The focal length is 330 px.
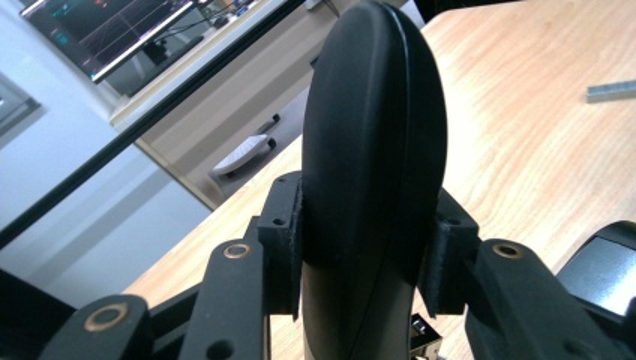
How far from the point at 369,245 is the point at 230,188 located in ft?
6.489

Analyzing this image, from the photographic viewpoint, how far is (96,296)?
138.8cm

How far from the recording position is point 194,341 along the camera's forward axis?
0.049 metres

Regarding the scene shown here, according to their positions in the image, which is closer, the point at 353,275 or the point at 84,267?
the point at 353,275

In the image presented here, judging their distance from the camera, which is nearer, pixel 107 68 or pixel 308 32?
pixel 308 32

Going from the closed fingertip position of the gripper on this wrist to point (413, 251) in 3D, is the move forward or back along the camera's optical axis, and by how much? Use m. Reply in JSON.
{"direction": "back", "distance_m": 0.035}

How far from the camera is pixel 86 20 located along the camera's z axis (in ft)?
4.900

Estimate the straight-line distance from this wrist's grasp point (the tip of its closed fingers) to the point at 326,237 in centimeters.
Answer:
3.2

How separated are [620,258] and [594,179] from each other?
8.2cm

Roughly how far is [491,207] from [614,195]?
0.082 meters

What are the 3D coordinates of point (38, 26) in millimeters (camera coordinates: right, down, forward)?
(-1234, -674, 1423)

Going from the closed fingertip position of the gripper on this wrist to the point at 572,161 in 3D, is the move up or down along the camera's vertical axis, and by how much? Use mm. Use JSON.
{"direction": "up", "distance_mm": 23}

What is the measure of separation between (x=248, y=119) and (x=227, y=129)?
11.3 centimetres

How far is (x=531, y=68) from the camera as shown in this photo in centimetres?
37.8

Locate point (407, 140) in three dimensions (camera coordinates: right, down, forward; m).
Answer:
(0.019, -0.008, 0.070)

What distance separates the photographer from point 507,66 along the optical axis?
15.92 inches

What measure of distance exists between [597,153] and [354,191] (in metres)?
0.293

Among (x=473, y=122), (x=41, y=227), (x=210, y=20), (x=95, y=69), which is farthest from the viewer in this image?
(x=210, y=20)

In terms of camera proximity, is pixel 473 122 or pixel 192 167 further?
pixel 192 167

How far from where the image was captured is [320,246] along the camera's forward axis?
8.6cm

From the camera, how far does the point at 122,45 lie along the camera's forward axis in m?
1.584

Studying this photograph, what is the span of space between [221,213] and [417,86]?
0.512m

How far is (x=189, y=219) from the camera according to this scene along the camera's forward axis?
1.477 meters

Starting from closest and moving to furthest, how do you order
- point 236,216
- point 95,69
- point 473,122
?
point 473,122 → point 236,216 → point 95,69

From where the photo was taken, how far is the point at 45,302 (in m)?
1.088

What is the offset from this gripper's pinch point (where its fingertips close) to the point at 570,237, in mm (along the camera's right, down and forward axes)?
(172, 35, 119)

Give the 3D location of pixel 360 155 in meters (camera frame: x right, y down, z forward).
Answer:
(0.009, -0.005, 0.071)
